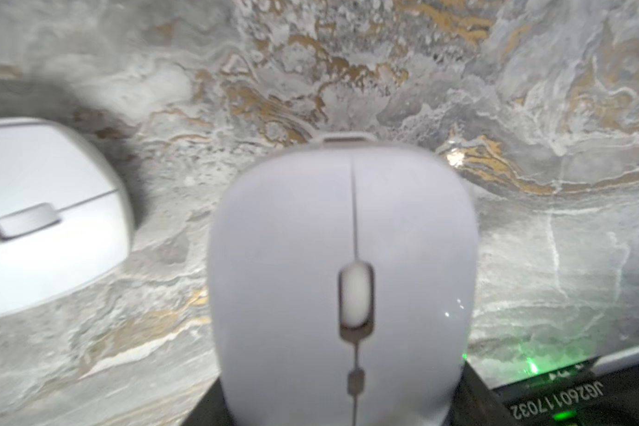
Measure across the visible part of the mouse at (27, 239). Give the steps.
True span ≈ 6.2 cm
Edges: (27, 118), (27, 308)
Span in pixels = 308 - 118 = 190 px
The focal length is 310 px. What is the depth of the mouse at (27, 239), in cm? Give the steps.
Distance = focal length × true span / span in pixels = 310 × 6.2 / 190 = 10.1 cm
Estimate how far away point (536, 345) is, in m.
0.148
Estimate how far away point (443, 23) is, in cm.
9.8
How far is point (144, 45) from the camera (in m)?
0.098
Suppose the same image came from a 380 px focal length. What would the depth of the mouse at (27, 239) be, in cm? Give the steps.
Distance = focal length × true span / span in pixels = 380 × 6.2 / 190 = 12.4 cm
